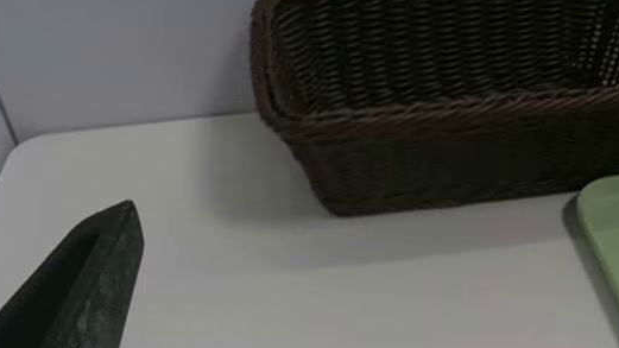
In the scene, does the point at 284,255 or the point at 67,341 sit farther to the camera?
the point at 284,255

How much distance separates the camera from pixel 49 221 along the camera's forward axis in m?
0.574

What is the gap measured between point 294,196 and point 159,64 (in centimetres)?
17.3

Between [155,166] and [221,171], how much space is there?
56mm

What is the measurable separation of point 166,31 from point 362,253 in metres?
0.254

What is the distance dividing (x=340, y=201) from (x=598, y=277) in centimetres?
17.4

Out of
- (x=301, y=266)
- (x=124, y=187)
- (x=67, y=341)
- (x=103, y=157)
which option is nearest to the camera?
(x=67, y=341)

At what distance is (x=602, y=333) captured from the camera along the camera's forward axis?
0.426 metres

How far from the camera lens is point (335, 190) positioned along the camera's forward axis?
511 millimetres

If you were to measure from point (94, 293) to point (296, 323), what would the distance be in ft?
1.204

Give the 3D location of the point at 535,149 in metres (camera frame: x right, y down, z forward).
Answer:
(0.147, -0.016, 0.492)

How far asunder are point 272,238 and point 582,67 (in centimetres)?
29.6

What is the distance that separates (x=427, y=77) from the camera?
24.87 inches

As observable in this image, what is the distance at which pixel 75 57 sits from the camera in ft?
2.108

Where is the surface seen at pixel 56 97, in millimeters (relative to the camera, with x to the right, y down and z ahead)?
(-209, -61, 663)

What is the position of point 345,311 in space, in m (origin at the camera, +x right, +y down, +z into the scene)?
(0.022, 0.085, 0.463)

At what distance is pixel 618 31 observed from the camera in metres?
0.582

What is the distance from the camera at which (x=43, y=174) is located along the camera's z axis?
0.630 metres

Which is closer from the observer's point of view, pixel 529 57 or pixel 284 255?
pixel 284 255

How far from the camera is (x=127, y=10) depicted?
0.620 meters

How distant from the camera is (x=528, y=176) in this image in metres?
0.515

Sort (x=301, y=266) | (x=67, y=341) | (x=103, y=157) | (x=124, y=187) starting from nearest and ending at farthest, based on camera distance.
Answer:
(x=67, y=341), (x=301, y=266), (x=124, y=187), (x=103, y=157)

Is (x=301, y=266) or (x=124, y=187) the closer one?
(x=301, y=266)
